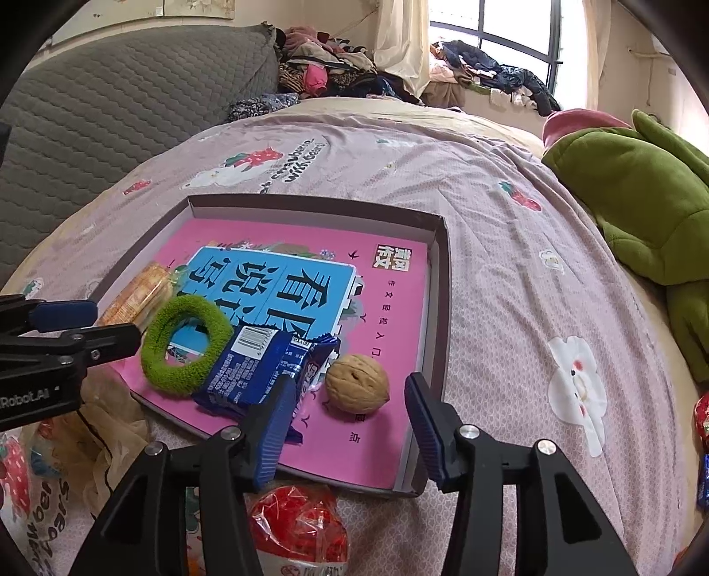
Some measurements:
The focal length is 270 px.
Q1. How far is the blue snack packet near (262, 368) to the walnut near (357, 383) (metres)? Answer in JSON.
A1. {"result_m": 0.050}

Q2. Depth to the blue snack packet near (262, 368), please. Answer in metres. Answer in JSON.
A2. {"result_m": 0.134}

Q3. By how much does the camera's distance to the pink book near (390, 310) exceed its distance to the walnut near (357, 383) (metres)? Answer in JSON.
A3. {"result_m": 0.062}

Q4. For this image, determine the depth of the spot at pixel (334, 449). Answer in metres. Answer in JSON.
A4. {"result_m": 0.131}

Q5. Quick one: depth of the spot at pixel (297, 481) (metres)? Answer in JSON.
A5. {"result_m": 0.101}

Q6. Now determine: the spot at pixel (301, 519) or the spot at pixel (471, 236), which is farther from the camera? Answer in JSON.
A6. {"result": "spot at pixel (471, 236)"}

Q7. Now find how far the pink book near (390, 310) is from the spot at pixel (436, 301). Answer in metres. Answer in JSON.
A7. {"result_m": 0.034}

